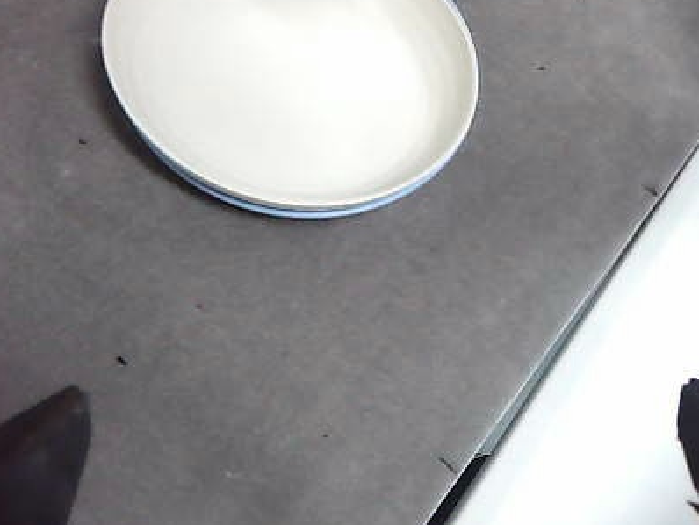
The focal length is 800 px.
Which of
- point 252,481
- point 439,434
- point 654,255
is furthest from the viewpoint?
point 654,255

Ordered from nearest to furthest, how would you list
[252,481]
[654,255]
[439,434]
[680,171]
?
1. [252,481]
2. [439,434]
3. [654,255]
4. [680,171]

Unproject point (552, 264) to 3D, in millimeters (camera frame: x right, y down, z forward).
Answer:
(114, 1, 443)

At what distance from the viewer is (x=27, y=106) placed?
421mm

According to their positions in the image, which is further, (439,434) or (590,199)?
(590,199)

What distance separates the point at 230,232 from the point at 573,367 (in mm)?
191

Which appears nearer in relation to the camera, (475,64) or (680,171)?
(475,64)

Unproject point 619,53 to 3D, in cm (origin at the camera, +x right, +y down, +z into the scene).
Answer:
(18.4, -14.3, 52.9)

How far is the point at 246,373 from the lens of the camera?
38.2cm

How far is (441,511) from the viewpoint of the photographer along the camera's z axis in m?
0.375

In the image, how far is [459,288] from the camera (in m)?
0.425

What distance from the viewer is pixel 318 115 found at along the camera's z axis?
44.9 centimetres

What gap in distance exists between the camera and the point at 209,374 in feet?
1.241

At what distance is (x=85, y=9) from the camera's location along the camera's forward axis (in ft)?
1.499

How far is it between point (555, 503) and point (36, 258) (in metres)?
0.271

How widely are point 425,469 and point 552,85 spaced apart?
264 mm

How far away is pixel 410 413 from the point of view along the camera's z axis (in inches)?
15.30

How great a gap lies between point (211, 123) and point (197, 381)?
0.141 metres

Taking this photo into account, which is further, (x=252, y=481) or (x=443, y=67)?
(x=443, y=67)

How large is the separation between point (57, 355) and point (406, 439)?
0.539ft

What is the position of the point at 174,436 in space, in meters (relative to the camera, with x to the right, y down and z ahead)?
(-0.077, 0.077, 0.364)

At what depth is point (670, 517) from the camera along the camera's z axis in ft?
1.272

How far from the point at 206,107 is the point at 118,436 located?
0.584 feet
